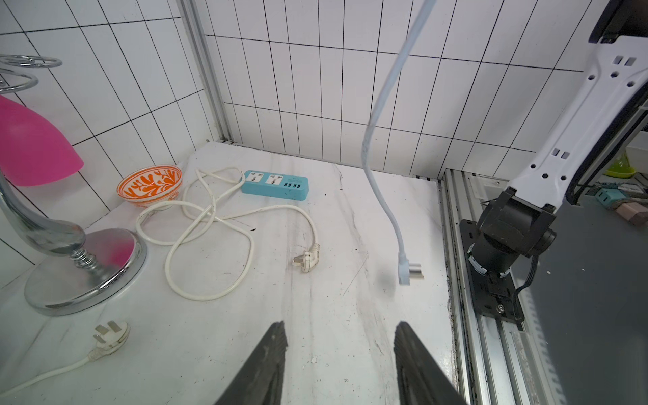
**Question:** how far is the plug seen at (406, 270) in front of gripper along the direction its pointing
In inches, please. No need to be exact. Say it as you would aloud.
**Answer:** nine inches

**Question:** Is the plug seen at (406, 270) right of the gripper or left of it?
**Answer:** right

